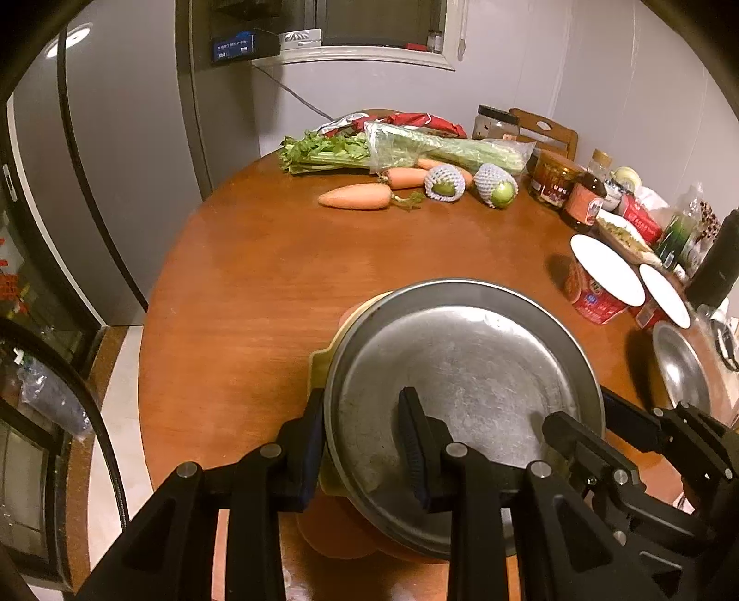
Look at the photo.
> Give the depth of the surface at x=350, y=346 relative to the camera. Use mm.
127
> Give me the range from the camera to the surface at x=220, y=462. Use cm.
14.4
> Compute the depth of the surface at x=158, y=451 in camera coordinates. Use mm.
140
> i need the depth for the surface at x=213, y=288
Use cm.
23.7
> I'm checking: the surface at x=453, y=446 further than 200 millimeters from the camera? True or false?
false
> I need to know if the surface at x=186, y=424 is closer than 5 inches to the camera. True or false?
false
